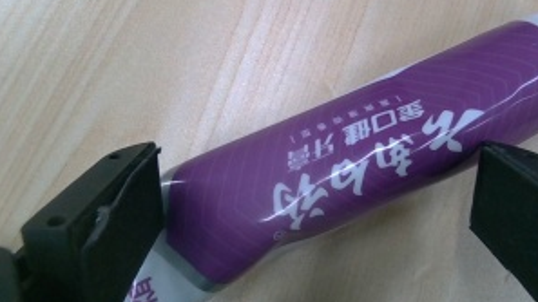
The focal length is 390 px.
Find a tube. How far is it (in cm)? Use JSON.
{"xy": [296, 178], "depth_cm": 8.7}
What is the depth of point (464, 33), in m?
0.13
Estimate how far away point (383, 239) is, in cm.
12.0
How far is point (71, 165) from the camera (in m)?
0.13
